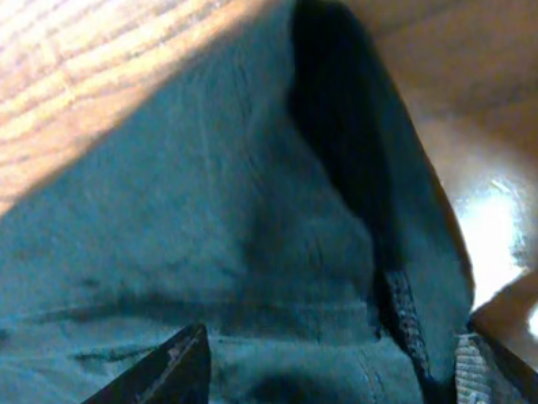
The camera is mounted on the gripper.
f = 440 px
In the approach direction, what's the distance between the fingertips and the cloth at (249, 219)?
2.2 cm along the approach axis.
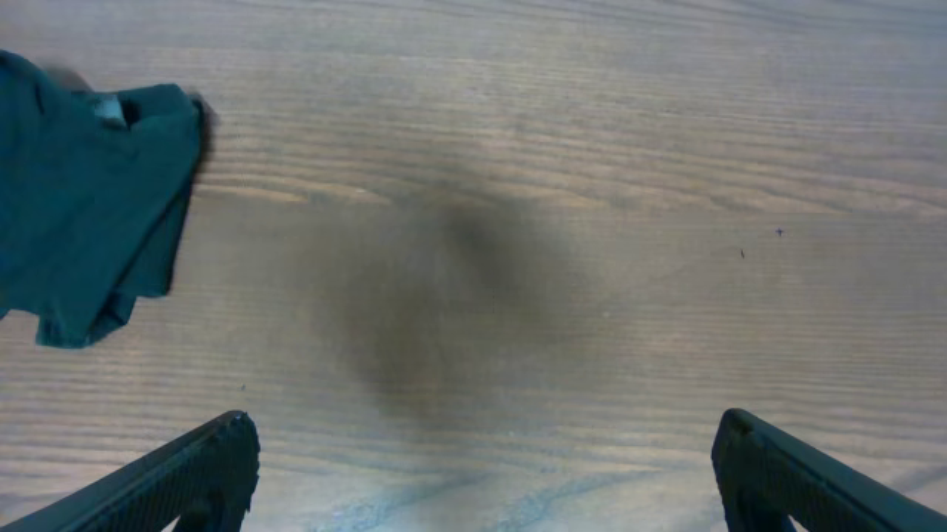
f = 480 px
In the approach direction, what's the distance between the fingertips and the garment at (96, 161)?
24.3 cm along the approach axis.
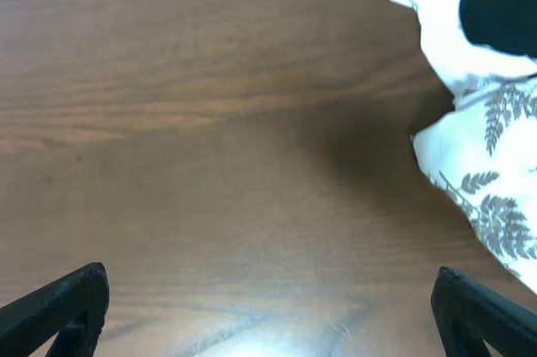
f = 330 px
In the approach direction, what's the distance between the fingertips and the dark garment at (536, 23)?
21.1 cm along the approach axis.
